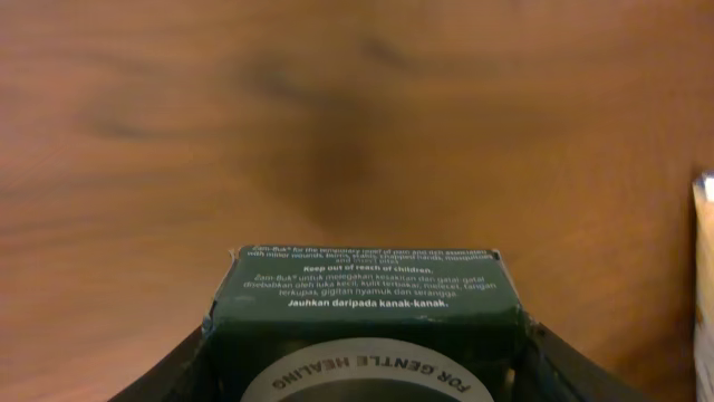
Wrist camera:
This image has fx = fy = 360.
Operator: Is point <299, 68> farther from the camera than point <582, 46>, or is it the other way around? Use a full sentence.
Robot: Between point <299, 68> and point <582, 46>, the object deeper in the scene is point <582, 46>.
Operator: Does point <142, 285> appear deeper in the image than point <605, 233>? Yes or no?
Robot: no
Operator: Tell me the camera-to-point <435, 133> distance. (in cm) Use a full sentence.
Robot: From the viewpoint of this photo, point <435, 133> is 24.6 cm away.
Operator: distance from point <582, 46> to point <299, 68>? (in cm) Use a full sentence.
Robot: A straight line from point <582, 46> to point <299, 68> would be 22.2 cm long.
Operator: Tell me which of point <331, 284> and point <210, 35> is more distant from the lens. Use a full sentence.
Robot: Checking point <331, 284> against point <210, 35>, the farther from the camera turns out to be point <210, 35>.
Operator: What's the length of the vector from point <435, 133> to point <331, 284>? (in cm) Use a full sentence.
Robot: From point <435, 133> to point <331, 284> it is 19.2 cm.
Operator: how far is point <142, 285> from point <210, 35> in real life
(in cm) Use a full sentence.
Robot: A string stretched from point <210, 35> to point <142, 285> would measure 15.9 cm.
